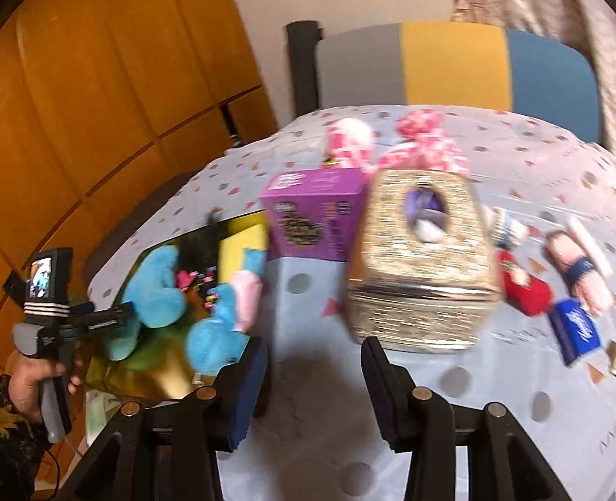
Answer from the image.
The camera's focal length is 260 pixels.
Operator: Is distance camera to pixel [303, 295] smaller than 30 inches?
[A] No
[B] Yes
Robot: B
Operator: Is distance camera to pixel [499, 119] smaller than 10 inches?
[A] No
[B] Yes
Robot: A
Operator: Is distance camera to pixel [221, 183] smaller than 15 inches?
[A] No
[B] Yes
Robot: A
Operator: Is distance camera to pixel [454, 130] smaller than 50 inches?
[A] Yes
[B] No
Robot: A
